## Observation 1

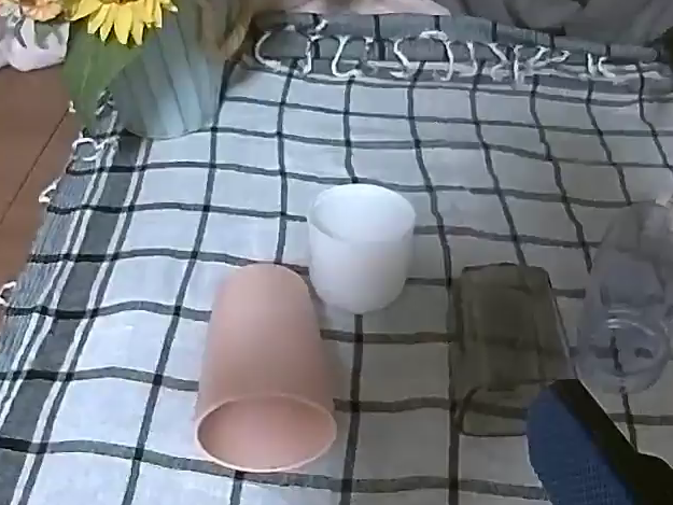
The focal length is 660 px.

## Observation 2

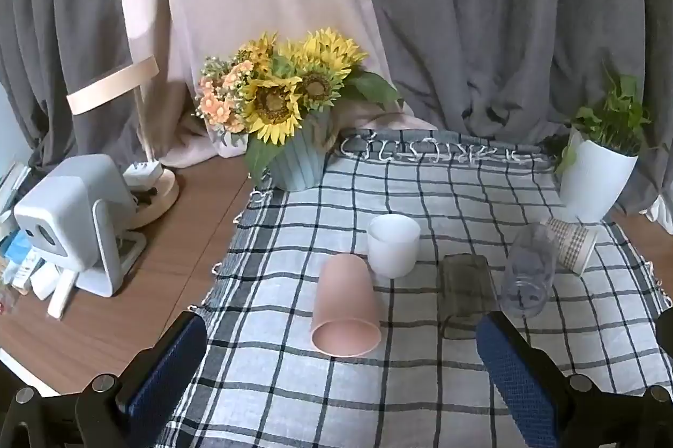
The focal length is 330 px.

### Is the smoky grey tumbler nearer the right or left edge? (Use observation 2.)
Right

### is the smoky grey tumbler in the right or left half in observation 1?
Right

